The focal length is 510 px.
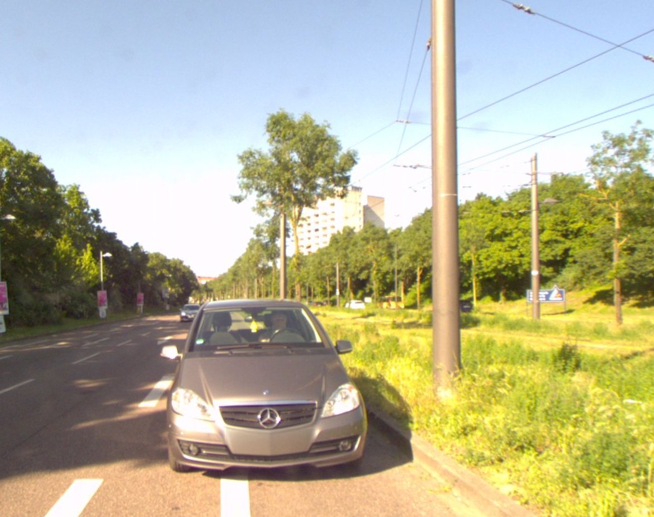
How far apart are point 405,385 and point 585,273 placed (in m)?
40.5

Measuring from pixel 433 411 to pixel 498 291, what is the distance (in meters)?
56.0

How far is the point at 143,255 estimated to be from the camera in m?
60.5

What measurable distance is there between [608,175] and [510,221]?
3253 cm

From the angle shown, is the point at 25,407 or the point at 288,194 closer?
the point at 25,407

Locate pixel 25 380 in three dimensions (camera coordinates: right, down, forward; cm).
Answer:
(-696, 276, 1023)

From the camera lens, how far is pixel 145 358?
14644mm

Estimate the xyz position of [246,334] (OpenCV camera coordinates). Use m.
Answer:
(-0.93, 0.83, 5.51)

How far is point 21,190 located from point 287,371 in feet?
88.5

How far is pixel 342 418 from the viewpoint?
14.5ft

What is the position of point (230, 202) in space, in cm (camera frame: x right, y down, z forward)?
(-417, -230, 2072)

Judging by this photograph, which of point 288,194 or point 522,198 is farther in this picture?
point 522,198

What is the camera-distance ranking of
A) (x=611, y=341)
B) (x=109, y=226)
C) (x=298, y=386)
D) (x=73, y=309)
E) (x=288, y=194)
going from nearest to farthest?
(x=298, y=386)
(x=611, y=341)
(x=288, y=194)
(x=73, y=309)
(x=109, y=226)

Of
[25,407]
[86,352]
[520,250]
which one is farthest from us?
[520,250]

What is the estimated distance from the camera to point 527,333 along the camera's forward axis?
21.3 meters

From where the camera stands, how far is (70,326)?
31623 mm

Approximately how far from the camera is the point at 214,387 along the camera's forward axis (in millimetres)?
4300

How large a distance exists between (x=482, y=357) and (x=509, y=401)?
201 inches

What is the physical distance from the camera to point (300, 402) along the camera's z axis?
165 inches

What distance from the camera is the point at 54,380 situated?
10156mm

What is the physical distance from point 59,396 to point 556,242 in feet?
167

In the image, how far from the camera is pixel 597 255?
4186 cm

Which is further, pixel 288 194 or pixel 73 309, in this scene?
pixel 73 309
